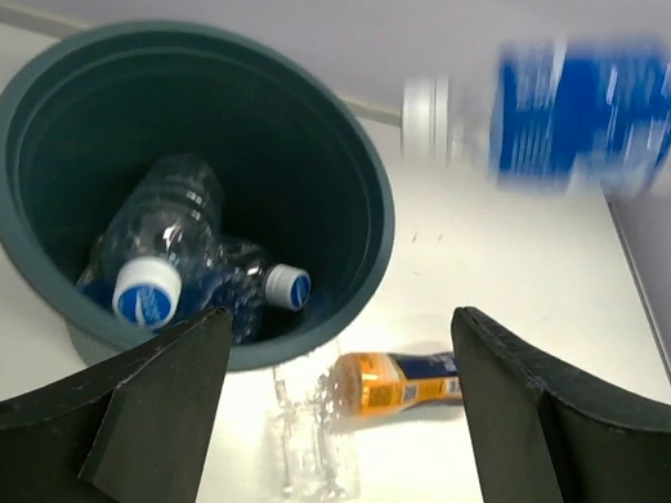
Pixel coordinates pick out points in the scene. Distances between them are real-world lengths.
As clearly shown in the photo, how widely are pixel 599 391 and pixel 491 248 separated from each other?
68.3cm

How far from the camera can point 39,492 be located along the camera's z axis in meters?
0.066

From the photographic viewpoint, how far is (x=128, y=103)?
348 mm

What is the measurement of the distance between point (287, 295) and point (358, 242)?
0.060 meters

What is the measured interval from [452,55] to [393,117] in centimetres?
12.5

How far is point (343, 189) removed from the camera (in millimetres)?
369

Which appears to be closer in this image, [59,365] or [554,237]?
[59,365]

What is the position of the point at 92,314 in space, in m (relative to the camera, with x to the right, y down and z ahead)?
(-0.111, 0.029, 0.235)

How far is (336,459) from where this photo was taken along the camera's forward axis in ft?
1.643

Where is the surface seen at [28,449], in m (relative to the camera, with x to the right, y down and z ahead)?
(-0.038, 0.025, 0.064)

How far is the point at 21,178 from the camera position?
0.875 feet

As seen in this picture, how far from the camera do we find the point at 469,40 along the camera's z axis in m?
0.661

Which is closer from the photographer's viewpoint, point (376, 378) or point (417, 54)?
point (376, 378)

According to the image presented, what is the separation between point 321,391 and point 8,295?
301 millimetres

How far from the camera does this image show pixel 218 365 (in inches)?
5.61

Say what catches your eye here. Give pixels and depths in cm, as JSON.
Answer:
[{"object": "bin", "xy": [21, 112], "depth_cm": 26.3}]

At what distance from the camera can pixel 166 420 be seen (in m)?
0.106

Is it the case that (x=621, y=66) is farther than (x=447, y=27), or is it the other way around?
(x=447, y=27)
